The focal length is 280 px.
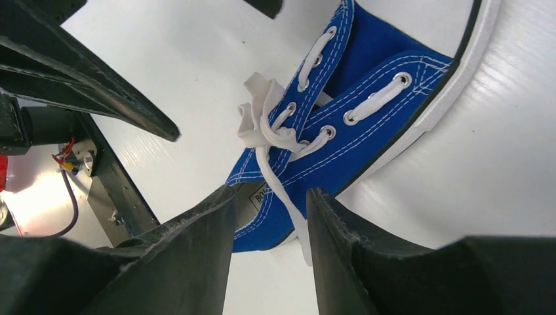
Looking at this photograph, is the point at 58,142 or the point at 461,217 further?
the point at 58,142

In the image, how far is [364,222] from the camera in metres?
0.096

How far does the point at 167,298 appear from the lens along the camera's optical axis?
6.1 centimetres

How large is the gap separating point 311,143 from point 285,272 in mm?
148

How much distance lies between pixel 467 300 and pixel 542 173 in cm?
17.0

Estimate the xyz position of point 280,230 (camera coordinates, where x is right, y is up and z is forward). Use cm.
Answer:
(0.3, -5.4, 20.8)

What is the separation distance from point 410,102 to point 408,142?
27 mm

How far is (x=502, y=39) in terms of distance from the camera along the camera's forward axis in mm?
155

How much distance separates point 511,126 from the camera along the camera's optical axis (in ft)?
0.517

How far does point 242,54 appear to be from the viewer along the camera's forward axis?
260mm

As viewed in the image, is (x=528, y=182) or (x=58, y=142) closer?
(x=528, y=182)

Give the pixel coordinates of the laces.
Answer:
(262, 130)

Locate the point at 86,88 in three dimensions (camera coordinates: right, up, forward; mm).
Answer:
(-83, 30, 122)

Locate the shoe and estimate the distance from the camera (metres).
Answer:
(367, 85), 0.158 metres

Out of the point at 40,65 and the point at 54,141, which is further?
the point at 54,141

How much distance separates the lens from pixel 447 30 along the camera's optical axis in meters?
0.140

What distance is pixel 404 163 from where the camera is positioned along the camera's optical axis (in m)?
0.193

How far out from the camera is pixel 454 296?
3.6 cm

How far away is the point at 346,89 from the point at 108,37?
1.238ft
